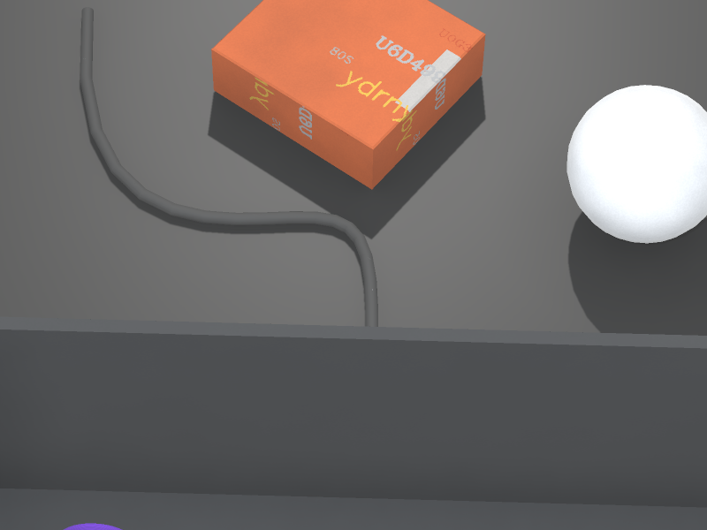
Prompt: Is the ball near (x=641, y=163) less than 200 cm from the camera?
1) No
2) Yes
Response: 2

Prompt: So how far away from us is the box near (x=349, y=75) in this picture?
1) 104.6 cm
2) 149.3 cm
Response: 1

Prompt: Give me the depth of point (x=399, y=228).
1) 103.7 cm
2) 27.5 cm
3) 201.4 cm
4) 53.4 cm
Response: 1

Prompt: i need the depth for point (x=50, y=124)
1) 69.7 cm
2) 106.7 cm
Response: 2

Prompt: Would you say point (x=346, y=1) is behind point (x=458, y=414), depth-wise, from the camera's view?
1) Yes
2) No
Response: 1

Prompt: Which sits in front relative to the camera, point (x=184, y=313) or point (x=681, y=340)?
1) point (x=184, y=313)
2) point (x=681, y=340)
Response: 2

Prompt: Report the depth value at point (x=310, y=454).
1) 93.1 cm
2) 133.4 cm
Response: 1

